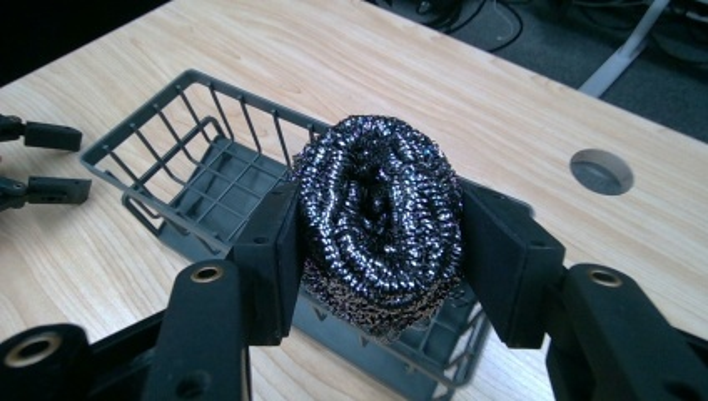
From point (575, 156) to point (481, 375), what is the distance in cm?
20.9

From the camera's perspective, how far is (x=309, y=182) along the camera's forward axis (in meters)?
0.097

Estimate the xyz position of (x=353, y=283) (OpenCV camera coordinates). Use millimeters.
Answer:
(0, 19, 84)

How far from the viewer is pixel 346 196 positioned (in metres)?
0.096

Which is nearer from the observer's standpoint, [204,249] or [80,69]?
[204,249]

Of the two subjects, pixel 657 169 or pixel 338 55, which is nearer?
pixel 657 169

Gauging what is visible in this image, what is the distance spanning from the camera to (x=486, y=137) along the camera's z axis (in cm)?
33.1

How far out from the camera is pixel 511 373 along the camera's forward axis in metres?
0.224

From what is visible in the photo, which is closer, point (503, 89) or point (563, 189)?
point (563, 189)

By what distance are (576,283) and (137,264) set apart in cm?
29.9

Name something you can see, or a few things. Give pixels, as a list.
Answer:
- wire basket (179,179)

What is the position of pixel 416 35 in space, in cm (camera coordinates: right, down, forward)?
(7.3, -19.1, 42.0)

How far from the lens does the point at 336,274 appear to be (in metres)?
0.086

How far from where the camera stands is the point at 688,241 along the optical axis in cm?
26.6

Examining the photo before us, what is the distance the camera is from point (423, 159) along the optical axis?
100 millimetres

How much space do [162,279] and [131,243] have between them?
0.049 metres

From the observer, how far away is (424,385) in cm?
20.9

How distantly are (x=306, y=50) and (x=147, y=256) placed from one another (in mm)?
273
